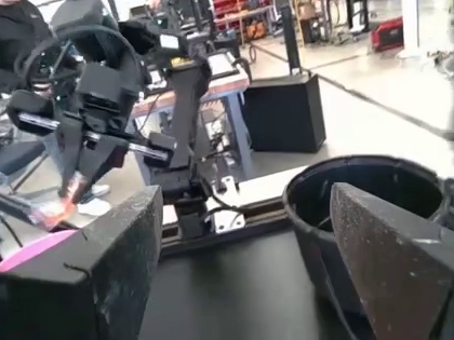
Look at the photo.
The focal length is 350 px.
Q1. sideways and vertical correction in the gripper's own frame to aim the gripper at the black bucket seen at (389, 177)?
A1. 221 millimetres right, 147 millimetres down

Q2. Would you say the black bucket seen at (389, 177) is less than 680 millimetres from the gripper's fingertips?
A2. Yes

